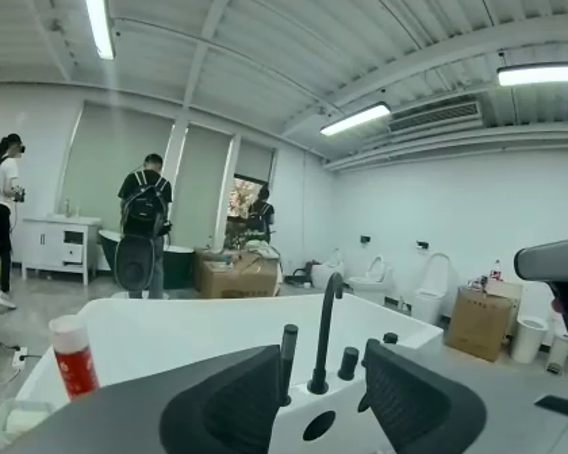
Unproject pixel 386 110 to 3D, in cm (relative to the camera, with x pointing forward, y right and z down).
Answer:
(314.0, 173.2, -215.4)

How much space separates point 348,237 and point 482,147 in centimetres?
425.7

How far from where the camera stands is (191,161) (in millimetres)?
4938

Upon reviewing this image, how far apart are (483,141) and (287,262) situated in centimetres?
579.5

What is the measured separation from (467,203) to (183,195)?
252.29 inches

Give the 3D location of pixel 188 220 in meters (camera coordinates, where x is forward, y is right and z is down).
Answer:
(4.982, -2.334, -0.167)

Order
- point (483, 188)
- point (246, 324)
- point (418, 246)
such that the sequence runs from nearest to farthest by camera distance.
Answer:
point (246, 324), point (483, 188), point (418, 246)

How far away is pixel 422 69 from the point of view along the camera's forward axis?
216.7 cm

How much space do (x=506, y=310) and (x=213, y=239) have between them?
600.5 centimetres

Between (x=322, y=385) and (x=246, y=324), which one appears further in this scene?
(x=246, y=324)

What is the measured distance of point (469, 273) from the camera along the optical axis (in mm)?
2969

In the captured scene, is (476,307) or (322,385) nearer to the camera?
(322,385)

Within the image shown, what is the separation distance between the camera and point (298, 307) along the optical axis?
1621mm

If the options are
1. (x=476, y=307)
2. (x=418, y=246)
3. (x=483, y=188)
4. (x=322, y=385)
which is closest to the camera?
(x=322, y=385)

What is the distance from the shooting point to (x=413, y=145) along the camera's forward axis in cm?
394.3

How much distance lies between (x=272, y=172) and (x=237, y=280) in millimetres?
3705

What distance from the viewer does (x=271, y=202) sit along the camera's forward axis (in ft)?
19.292

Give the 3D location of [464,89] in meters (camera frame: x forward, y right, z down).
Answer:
(2.240, 2.807, -2.390)

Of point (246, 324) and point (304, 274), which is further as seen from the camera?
point (304, 274)

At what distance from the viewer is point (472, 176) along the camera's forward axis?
3161mm

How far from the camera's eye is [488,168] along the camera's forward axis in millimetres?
2862

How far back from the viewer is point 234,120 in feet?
17.087

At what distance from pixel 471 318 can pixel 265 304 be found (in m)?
2.880
